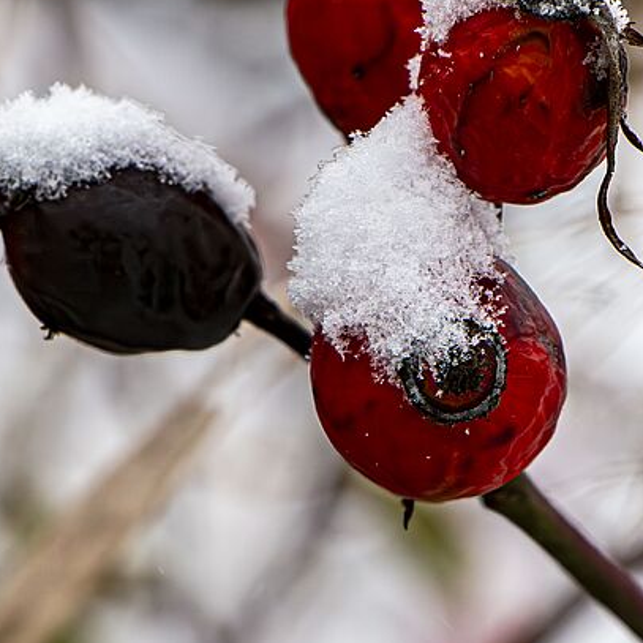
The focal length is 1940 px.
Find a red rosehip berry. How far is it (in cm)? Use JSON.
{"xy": [523, 57], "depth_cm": 9.4}
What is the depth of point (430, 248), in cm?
9.6
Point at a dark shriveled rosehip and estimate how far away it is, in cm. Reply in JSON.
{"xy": [127, 259], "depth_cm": 10.0}
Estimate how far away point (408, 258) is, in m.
0.10
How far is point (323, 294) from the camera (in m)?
0.10
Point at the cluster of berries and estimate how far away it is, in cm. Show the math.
Location: (389, 204)
Endpoints: (52, 332), (626, 29)
Size in pixels = sqrt((626 - 52)**2 + (332 - 29)**2) = 649 px
Physical size ~ 3.3 cm
Depth = focal length * physical size / size in pixels = 1940 * 3.3 / 649 = 9.9 cm
